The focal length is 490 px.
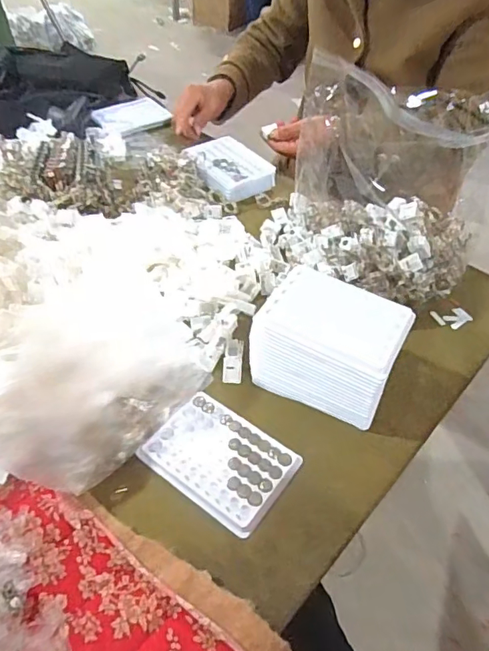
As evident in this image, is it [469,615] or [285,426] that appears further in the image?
[469,615]

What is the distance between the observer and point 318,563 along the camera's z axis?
0.41m

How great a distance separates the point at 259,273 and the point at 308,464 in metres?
0.26

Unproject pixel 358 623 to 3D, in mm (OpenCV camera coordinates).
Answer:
(240, 630, 1025)

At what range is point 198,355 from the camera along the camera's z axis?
53.3 centimetres

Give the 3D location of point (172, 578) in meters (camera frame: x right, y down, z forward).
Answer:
(-0.056, 0.197, 0.378)

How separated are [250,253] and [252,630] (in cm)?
43.3

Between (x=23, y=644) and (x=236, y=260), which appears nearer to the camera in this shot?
(x=23, y=644)

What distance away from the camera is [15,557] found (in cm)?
38.5

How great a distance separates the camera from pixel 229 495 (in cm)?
43.1

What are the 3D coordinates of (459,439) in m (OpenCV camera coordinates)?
(0.585, 0.312, 1.322)

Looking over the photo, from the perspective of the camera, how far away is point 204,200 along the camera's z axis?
2.384 ft

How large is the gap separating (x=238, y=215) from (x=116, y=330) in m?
0.30

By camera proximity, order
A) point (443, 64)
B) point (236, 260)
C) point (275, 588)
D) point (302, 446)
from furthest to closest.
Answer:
point (443, 64)
point (236, 260)
point (302, 446)
point (275, 588)

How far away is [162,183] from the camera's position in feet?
2.29

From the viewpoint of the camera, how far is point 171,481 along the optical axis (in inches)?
17.29

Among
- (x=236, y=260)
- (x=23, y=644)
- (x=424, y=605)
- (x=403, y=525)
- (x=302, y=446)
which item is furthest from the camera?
(x=403, y=525)

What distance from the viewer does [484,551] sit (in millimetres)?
1141

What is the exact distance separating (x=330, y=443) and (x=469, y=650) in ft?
2.75

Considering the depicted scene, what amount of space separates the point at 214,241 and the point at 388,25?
0.51 metres

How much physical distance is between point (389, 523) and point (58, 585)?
3.118 feet

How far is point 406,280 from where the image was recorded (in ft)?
1.83
